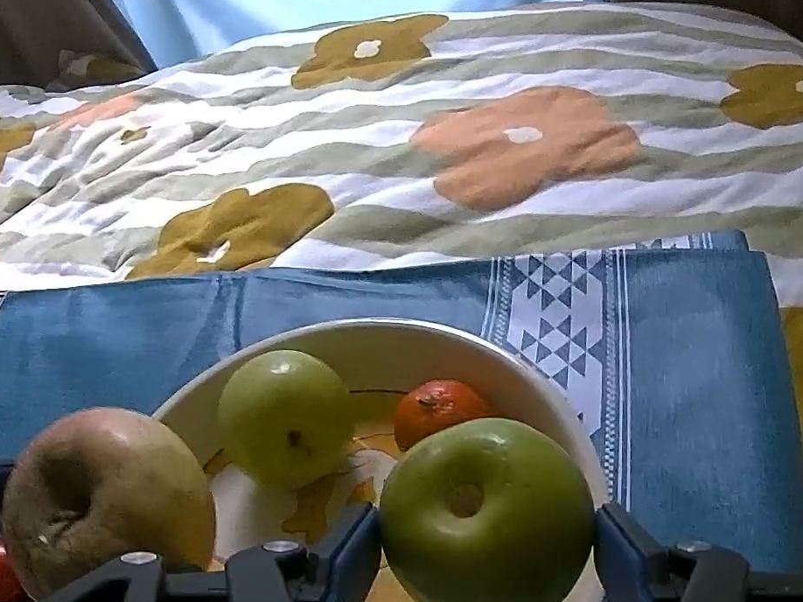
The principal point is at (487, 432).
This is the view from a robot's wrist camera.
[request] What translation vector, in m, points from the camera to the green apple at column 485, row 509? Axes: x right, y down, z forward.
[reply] (0.001, 0.029, 0.129)
